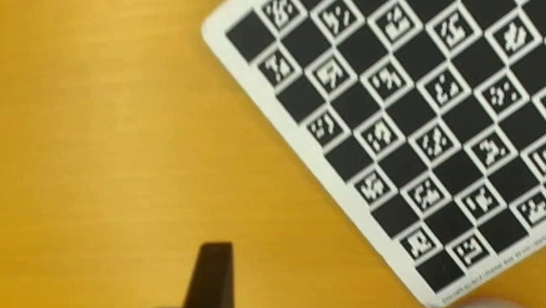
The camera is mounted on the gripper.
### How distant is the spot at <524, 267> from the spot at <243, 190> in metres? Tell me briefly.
A string stretched from the spot at <243, 190> to the spot at <524, 267> would measure 0.16 m.

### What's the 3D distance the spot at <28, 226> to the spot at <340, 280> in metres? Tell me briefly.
Measured in 3D, the distance from the spot at <28, 226> to the spot at <340, 280> is 0.20 m.

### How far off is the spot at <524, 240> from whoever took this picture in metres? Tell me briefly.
Relative to the camera, the spot at <524, 240> sits at a depth of 0.36 m.

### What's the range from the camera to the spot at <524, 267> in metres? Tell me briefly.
The z-distance from the camera to the spot at <524, 267> is 0.37 m.

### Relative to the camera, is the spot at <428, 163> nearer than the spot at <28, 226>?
yes

